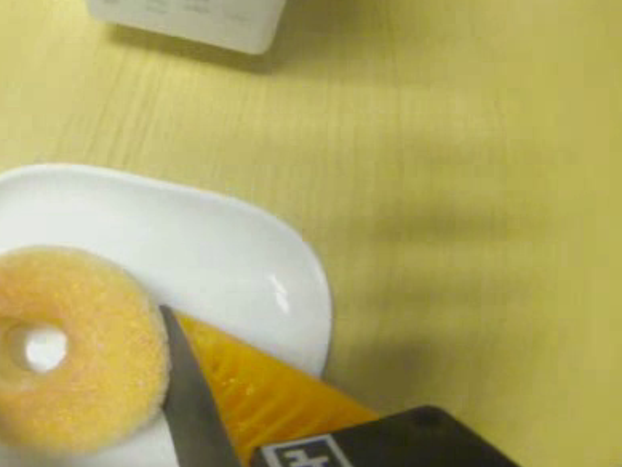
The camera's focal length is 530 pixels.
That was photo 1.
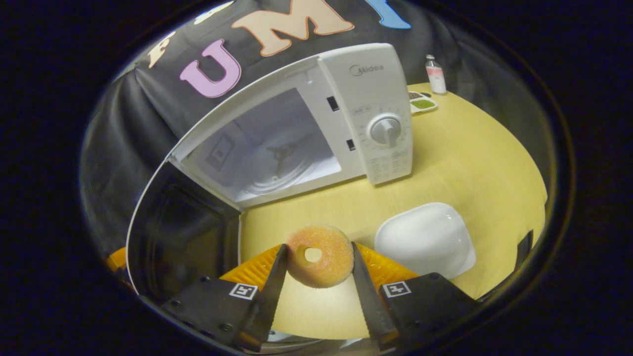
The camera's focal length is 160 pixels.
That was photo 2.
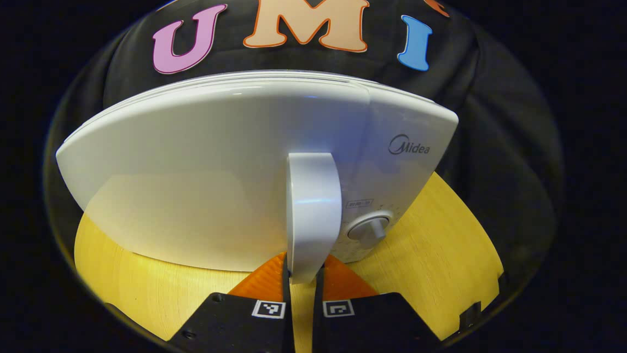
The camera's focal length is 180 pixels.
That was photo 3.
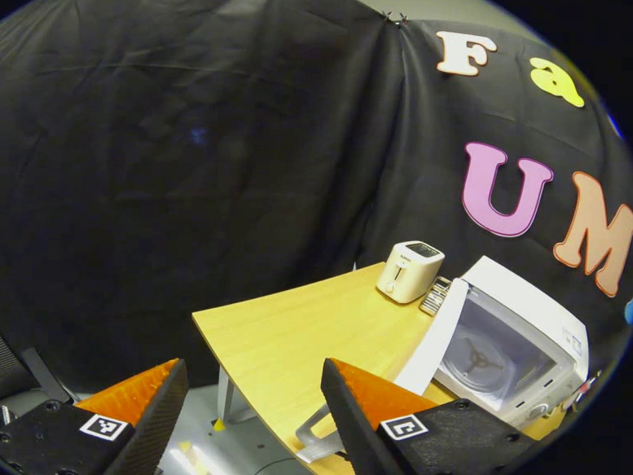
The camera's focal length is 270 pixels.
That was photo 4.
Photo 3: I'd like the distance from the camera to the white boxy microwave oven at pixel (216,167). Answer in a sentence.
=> It's 2.9 inches away.
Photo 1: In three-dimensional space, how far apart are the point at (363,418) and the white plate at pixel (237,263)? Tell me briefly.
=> About 3.6 inches apart.
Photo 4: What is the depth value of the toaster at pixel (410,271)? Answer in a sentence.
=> It's 27.9 inches away.
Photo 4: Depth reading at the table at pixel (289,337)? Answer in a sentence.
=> I'd say 19.5 inches.
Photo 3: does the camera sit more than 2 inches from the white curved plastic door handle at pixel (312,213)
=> yep
